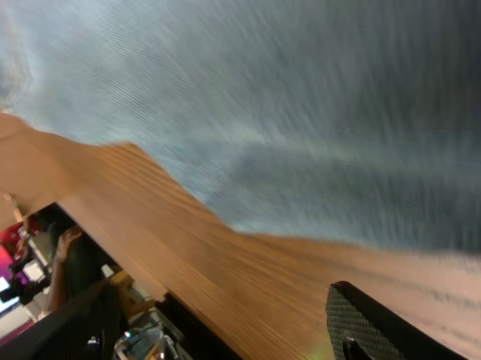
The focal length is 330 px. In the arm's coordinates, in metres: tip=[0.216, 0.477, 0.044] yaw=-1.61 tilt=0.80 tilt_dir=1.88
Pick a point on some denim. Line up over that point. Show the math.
Denim: pixel (307, 110)
Where the gripper would land: (321, 205)
Offset right in the image ≈ -0.012 m
Offset up in the image ≈ 0.036 m
Image right, in the arm's axes = (cos(yaw), sin(yaw)) = (cos(-1.61), sin(-1.61)) = (-0.039, -0.999)
Image up, in the arm's axes = (-sin(yaw), cos(yaw)) = (0.999, -0.039)
Move = offset right × image right + offset up × image up = -0.012 × (-0.039, -0.999) + 0.036 × (0.999, -0.039) = (0.036, 0.011) m
New position = tip + move = (0.216, 0.477) + (0.036, 0.011) = (0.252, 0.488) m
Distance to move = √(0.036² + 0.011²) = 0.038 m
Lined up before the move (within 0.02 m)? 0.038 ≥ 0.02, so no
